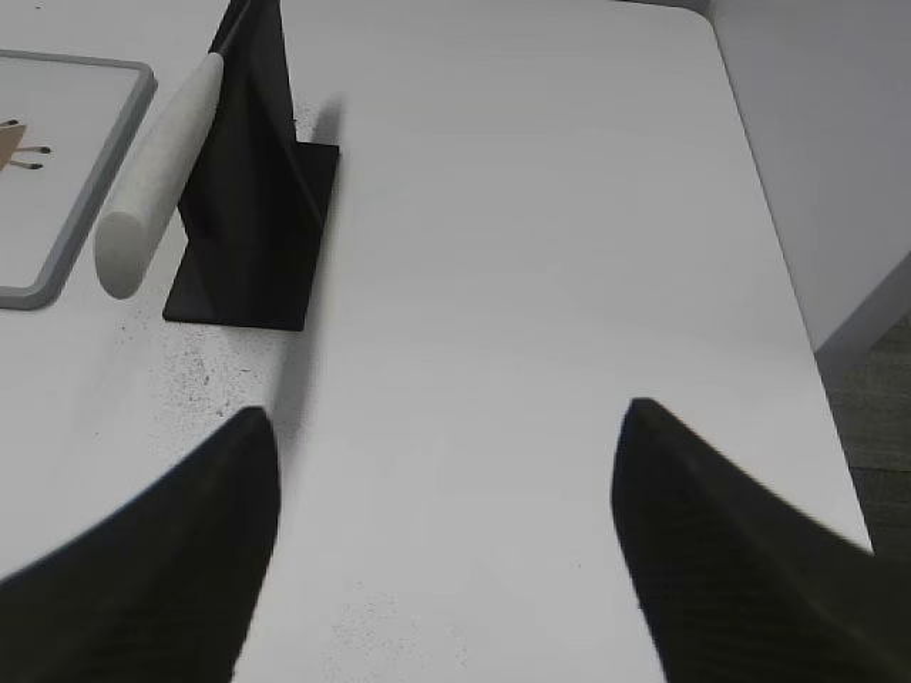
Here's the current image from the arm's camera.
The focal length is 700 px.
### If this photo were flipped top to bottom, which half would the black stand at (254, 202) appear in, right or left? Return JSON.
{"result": "left"}

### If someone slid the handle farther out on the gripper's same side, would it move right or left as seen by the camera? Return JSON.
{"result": "left"}

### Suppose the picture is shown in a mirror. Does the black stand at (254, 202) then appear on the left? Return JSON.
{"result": "no"}

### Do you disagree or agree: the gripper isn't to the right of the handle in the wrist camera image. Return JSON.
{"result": "disagree"}

